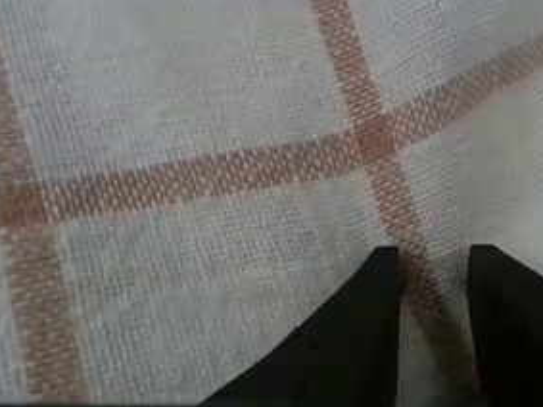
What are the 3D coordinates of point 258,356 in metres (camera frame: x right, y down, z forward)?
(-0.002, 0.024, 0.102)

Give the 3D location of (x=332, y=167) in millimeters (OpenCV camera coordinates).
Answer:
(11, -6, 106)

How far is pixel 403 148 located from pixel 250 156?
2.6cm

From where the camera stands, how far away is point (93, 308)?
10.2 cm

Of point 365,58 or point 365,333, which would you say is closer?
point 365,333

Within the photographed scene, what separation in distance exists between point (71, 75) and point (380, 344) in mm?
68

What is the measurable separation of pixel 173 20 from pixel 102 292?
0.152 feet

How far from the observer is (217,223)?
0.104m

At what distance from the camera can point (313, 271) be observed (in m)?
0.104

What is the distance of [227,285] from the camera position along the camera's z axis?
0.103 metres

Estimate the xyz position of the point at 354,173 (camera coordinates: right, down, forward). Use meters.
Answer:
(0.014, -0.005, 0.106)

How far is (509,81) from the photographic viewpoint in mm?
107

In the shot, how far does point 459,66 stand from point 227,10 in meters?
0.042

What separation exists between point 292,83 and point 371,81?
1.4cm

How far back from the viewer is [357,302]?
79mm

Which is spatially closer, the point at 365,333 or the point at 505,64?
the point at 365,333

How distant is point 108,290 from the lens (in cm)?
10.2

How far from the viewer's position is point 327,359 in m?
0.065

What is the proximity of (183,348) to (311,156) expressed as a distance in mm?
37

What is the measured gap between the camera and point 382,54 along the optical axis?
0.352ft

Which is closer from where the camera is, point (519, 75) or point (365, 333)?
point (365, 333)
